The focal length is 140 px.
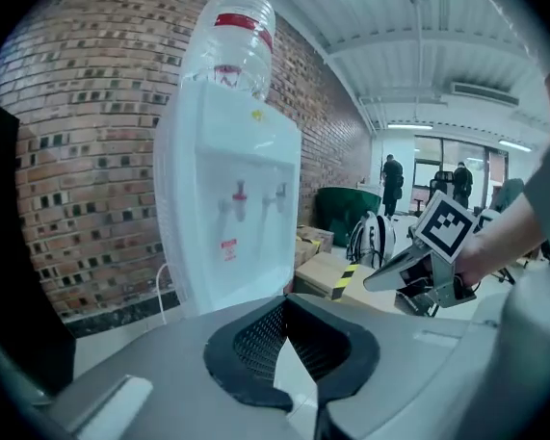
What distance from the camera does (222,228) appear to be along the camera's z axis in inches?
10.02

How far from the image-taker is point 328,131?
1.555m

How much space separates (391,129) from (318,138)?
148.14 inches

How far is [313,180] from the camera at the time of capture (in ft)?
4.920

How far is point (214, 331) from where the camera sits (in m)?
0.059

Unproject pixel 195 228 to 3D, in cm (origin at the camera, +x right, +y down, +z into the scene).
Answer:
(-11.1, 1.2, 18.8)

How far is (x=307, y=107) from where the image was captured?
46.77 inches

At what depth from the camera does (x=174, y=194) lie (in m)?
0.160

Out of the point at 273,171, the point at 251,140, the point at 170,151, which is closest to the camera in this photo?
the point at 170,151

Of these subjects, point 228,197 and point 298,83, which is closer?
point 228,197

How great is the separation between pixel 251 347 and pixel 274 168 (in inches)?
11.18

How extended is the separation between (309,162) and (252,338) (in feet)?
4.985

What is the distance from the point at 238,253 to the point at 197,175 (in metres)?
0.173

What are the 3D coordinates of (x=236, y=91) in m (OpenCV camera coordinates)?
(-0.062, -0.200, 0.179)

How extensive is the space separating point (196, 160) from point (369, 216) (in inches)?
43.44

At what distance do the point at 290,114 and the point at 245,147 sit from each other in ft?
3.764

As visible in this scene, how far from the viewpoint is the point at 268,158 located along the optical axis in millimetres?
262

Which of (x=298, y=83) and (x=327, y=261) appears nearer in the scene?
(x=327, y=261)

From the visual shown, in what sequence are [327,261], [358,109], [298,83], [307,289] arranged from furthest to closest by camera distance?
1. [358,109]
2. [298,83]
3. [327,261]
4. [307,289]

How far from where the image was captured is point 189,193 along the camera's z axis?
172mm

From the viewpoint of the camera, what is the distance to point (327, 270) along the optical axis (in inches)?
29.75

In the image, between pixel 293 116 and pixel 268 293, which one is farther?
pixel 293 116

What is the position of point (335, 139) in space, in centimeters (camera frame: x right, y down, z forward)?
(82.0, -110.5, 172.6)
